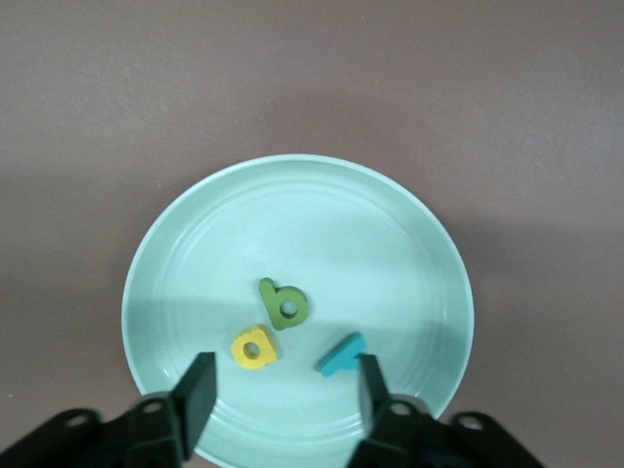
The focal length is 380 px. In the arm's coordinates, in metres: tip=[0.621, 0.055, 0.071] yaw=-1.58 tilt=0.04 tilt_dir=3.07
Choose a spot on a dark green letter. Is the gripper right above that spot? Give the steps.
Dark green letter: at (284, 305)
Spot straight below the gripper: (295, 317)
Offset right in the picture ≈ -0.007 m
Offset up in the picture ≈ 0.006 m
Picture right, in the arm's axes = (cos(yaw), sin(yaw)) = (cos(-1.58), sin(-1.58)) = (-0.009, -1.000)
Picture up, in the arm's axes = (-sin(yaw), cos(yaw)) = (1.000, -0.009)
Move = offset right × picture right + offset up × picture up = -0.007 × (-0.009, -1.000) + 0.006 × (1.000, -0.009) = (0.006, 0.007) m
New position = tip + move = (0.621, 0.055) + (0.006, 0.007) = (0.627, 0.062) m
Length of the move = √(0.006² + 0.007²) = 0.009 m
Lined up (within 0.02 m)? 0.009 < 0.02, so yes
